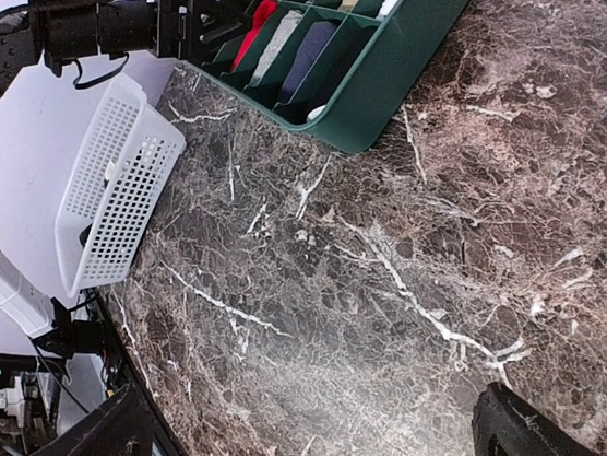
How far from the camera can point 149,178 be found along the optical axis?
1.744 ft

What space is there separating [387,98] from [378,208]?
0.09 meters

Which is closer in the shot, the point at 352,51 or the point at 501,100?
the point at 501,100

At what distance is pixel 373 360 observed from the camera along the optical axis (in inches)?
11.37

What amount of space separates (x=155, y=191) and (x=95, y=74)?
313 millimetres

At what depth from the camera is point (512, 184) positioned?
246 millimetres

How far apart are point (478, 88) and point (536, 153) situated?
78mm

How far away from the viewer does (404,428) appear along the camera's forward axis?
257 millimetres

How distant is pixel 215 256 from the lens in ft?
1.47

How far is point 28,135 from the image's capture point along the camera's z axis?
57.7 cm

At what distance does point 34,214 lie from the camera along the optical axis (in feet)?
2.10

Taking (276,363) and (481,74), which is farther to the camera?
(276,363)

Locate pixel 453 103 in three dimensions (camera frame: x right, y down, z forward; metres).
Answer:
(0.127, -0.106, 0.289)

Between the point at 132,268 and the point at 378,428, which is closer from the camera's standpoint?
the point at 378,428

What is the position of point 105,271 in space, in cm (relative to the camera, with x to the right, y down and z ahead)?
(-32.3, 6.9, 54.9)

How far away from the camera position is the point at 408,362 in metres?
0.27

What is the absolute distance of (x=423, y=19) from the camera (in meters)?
0.26

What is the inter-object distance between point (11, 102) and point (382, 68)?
672 mm

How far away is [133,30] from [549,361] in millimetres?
444

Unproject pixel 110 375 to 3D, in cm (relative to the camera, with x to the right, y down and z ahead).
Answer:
(-35.2, 26.5, 58.2)

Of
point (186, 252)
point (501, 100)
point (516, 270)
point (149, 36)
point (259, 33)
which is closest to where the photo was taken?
point (516, 270)

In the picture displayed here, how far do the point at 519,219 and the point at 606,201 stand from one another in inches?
2.66

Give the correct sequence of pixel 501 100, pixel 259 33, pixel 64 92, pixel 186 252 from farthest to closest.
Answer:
pixel 64 92, pixel 186 252, pixel 259 33, pixel 501 100
